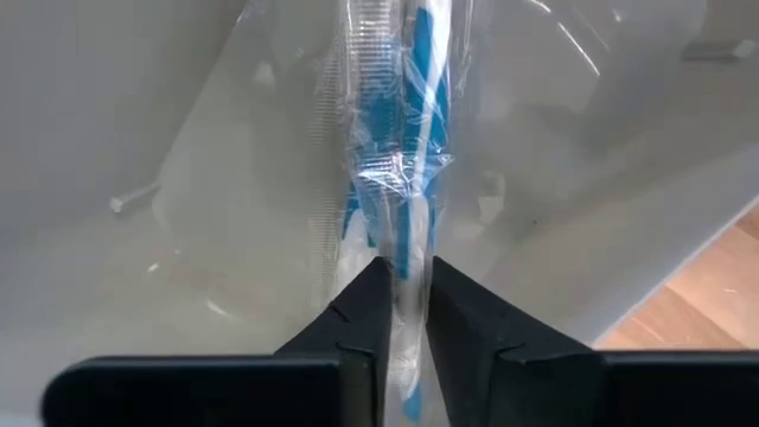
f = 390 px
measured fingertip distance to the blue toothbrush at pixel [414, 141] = 39 millimeters
